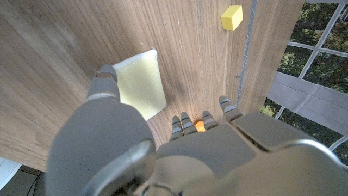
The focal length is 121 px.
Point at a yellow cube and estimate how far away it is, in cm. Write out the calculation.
Location: (231, 17)
Edges: (221, 18), (242, 18)
Size in the image = 242 - 221 = 21 px
True size ≈ 3.8 cm
Distance = focal length · true size / size in the image = 121 · 3.8 / 21 = 21.9 cm
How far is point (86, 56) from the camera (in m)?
0.14
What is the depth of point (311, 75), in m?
0.44
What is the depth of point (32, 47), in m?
0.12
